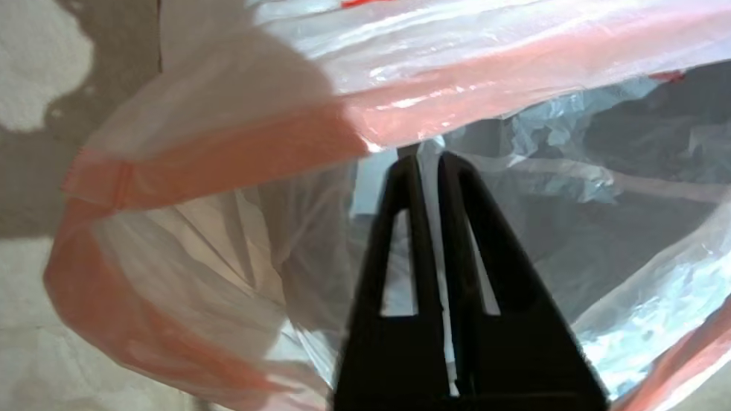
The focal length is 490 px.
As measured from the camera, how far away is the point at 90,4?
1.182 feet

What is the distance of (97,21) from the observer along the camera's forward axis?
365 mm

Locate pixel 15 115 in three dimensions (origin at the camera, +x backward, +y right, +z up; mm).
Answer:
(-373, -265, 69)

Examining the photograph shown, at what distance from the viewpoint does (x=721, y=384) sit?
2.240 feet

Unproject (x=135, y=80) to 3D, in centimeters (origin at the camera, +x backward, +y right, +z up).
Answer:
(-38.4, -18.1, 9.8)

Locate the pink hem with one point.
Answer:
(295,136)

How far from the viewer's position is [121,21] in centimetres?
36.8

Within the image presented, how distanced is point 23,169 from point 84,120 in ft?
0.198

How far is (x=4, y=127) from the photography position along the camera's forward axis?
0.374 m

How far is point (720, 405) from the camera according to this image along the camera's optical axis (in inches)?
27.52

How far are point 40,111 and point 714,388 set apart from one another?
0.880 metres

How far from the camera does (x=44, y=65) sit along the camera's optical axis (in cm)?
36.7

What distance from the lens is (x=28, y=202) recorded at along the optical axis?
15.50 inches

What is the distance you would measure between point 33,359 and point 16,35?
271mm
